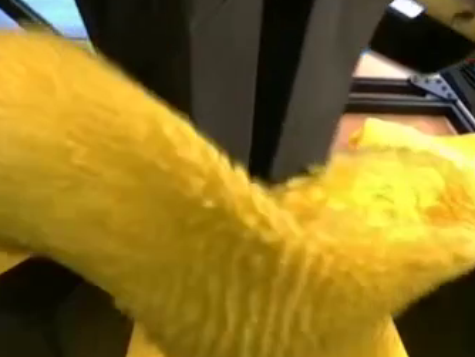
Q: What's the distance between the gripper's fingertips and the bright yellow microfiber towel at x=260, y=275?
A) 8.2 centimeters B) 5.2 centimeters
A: B)
